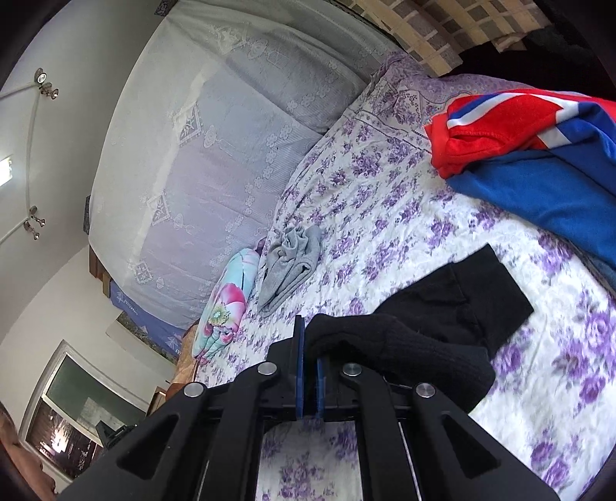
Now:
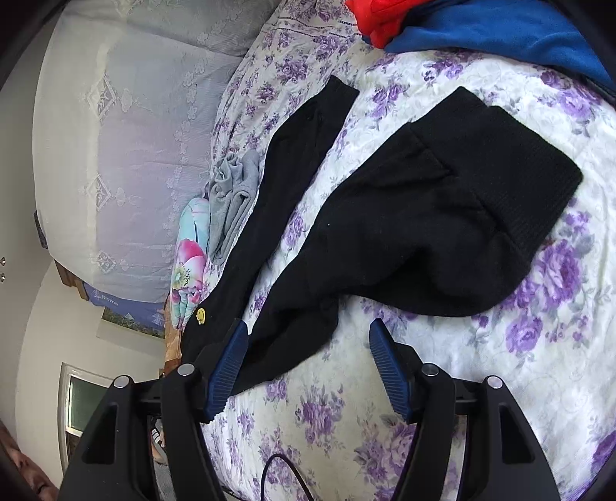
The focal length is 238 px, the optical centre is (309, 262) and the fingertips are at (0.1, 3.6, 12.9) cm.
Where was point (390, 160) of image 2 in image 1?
[435, 284]
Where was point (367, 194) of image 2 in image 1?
[418, 303]
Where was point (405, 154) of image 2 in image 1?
[445, 283]
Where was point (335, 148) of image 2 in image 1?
[398, 258]
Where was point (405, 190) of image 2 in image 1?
[441, 306]
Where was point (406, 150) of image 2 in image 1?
[446, 280]
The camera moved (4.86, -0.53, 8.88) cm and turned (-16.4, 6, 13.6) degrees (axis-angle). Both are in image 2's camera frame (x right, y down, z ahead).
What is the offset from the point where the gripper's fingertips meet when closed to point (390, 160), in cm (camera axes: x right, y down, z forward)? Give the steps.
Same point in image 1: (435, 284)
Lens distortion: too large to triangulate
Estimated depth ≈ 12.5 cm
Right of the camera ≈ 4.8 cm
Down from the camera ≈ -6.0 cm
Offset = (right, down, depth) - fingertips = (4.8, -6.0, 12.5) - (0.1, 3.6, 12.9) = (4.7, -9.6, -0.4) cm
Is that point where the fingertips would close? no
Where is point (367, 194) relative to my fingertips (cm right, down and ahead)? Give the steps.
Same point in image 1: (418, 303)
Lens distortion: too large to triangulate
Estimated depth ≈ 13.6 cm
Right of the camera ≈ 3.5 cm
Down from the camera ≈ -4.0 cm
Offset = (right, down, depth) - fingertips = (3.5, -4.0, 13.6) - (0.1, 3.6, 12.9) = (3.4, -7.6, 0.7) cm
Is that point where the fingertips would close? no
